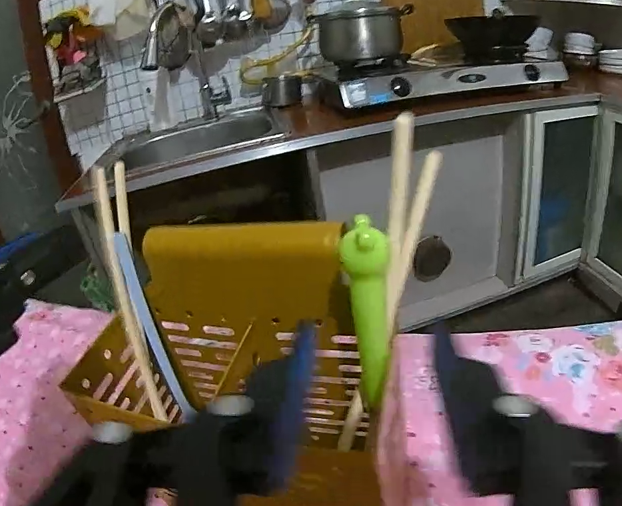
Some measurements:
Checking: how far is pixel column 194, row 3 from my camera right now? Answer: About 109 cm.
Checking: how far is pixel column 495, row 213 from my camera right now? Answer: About 117 cm.
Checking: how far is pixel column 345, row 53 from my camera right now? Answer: About 101 cm.
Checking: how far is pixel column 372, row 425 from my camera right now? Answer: About 13 cm.
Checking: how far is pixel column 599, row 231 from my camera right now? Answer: About 114 cm.
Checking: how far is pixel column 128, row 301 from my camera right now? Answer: About 21 cm.
